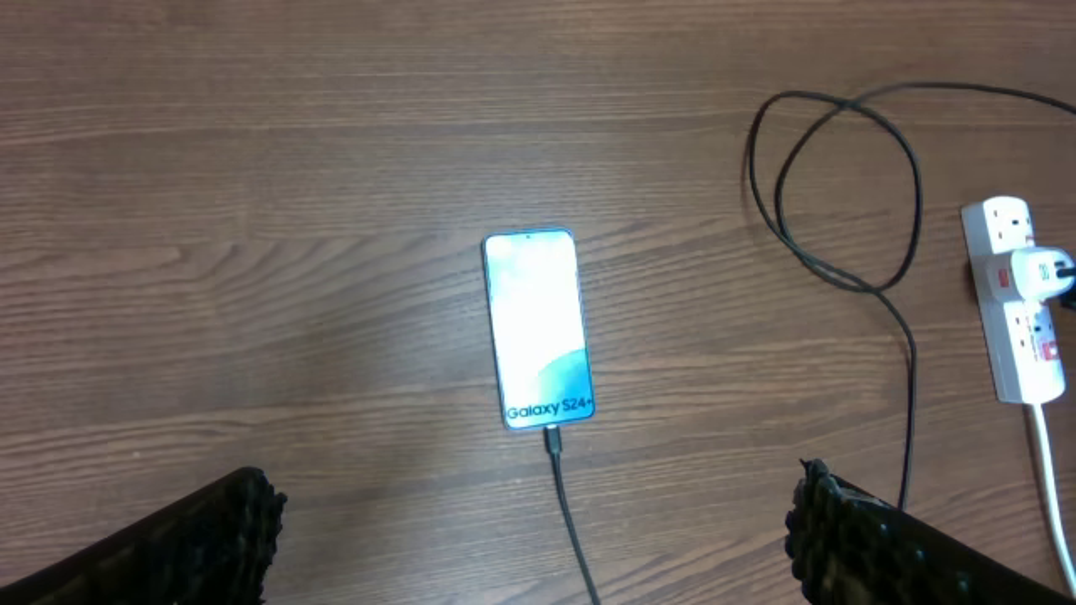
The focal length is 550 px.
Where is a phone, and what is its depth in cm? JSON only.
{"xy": [532, 268], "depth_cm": 44.7}
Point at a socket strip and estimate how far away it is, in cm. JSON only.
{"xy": [1017, 325], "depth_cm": 53.4}
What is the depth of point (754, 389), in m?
0.490
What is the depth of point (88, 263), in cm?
38.4
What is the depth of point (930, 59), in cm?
57.8
